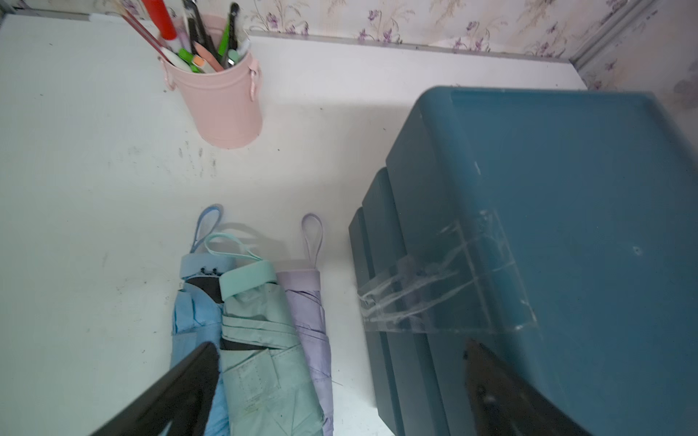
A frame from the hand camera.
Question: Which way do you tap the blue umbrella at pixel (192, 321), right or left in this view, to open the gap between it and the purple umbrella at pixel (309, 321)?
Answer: left

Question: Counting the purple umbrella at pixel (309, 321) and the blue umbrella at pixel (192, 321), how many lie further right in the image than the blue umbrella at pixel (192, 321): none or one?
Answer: one

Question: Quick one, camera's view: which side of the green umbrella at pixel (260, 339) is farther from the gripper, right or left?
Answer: left

